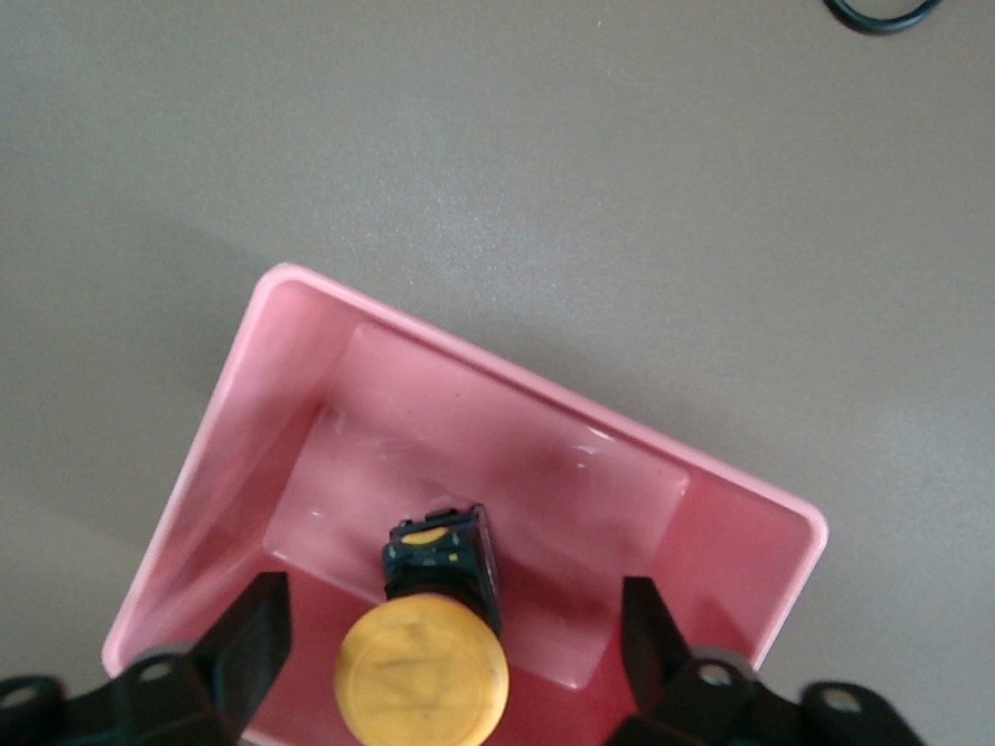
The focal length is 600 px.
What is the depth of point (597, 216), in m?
0.20
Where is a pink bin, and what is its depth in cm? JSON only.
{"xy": [353, 420], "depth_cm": 20.6}
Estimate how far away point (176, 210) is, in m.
0.20
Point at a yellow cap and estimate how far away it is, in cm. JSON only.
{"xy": [423, 667], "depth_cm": 13.0}
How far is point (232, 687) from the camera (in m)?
0.12
